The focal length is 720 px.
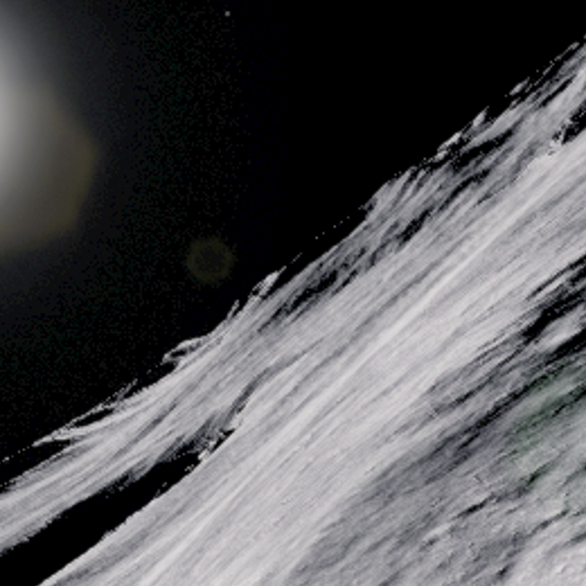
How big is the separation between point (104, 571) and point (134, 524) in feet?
46.3

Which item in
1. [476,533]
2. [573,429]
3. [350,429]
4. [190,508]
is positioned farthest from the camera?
[190,508]

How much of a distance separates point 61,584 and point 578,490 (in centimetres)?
6568

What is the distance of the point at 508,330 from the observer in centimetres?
2284

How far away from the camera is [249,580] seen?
56.2 ft

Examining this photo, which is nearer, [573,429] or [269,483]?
[573,429]

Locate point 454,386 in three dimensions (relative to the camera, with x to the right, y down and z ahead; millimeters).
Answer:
(4597, 2688, 20485)

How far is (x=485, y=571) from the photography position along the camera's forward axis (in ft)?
32.0

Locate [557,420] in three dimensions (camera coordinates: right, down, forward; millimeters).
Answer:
(5034, 2435, 13659)

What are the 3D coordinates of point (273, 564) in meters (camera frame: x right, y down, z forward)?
(-0.43, 6.28, 16.56)

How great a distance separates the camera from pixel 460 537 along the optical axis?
11224 mm

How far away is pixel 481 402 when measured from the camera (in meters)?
17.6

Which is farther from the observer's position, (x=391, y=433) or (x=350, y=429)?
(x=350, y=429)

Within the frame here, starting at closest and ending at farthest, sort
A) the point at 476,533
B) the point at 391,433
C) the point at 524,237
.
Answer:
the point at 476,533 < the point at 391,433 < the point at 524,237

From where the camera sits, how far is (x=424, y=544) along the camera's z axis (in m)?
11.9

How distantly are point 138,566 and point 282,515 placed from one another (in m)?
35.9

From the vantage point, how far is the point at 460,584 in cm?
978

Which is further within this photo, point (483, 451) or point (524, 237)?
point (524, 237)

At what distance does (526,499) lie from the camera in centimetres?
1116

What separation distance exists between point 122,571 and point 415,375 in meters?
39.2

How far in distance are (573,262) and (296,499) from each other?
13438 millimetres

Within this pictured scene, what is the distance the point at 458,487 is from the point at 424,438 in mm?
4301

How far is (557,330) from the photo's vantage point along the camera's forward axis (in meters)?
19.4
